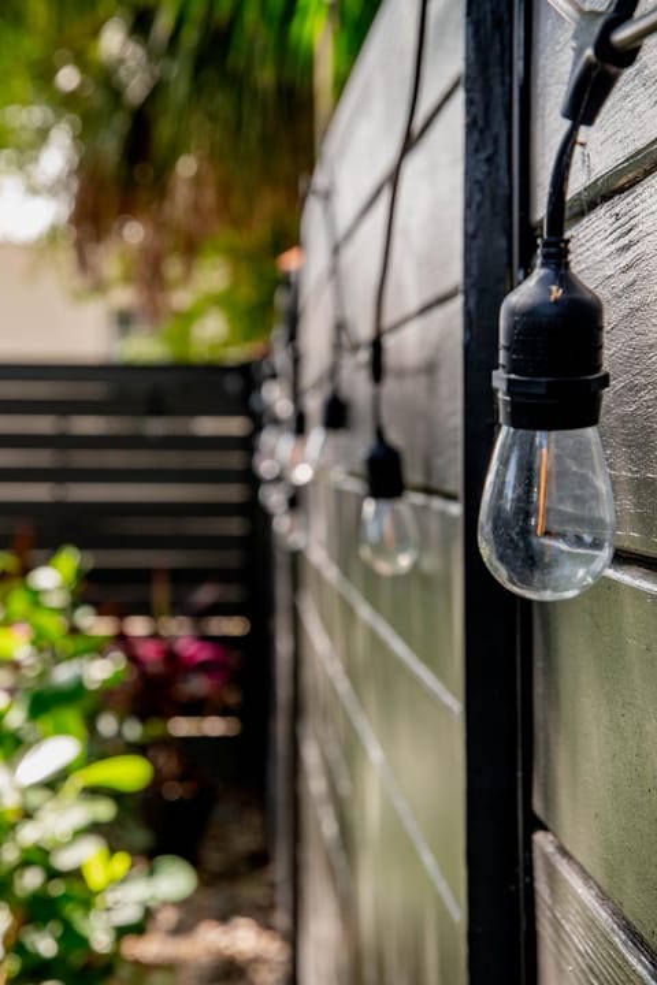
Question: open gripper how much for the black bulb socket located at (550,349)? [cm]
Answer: About 3.6 cm

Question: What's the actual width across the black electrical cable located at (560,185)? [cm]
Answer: About 0.6 cm

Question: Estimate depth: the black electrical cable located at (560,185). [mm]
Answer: About 629 mm

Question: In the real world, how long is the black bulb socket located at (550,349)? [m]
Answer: About 0.067 m

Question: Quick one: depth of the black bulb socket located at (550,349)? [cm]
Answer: About 63.0 cm

